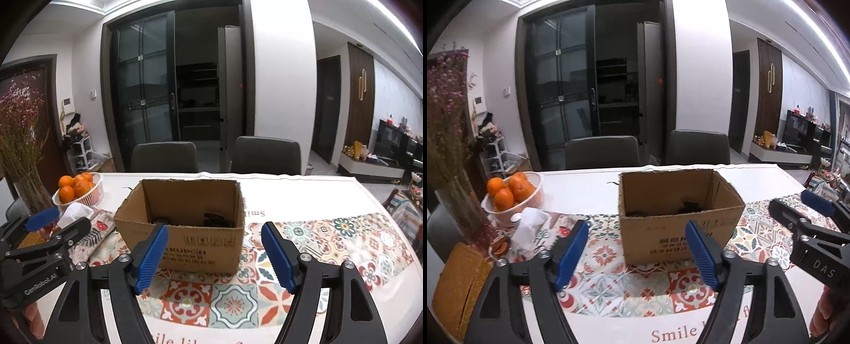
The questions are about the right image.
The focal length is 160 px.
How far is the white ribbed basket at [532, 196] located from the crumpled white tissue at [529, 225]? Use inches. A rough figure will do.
Somewhere around 7 inches.
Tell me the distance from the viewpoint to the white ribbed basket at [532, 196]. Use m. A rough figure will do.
I'd say 0.42 meters.
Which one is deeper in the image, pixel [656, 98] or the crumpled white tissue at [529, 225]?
Pixel [656, 98] sits farther back.
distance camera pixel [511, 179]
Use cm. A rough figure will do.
42 centimeters from the camera.
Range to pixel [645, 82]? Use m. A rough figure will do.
About 1.42 meters.
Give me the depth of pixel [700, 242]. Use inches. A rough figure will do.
It's about 4 inches away.
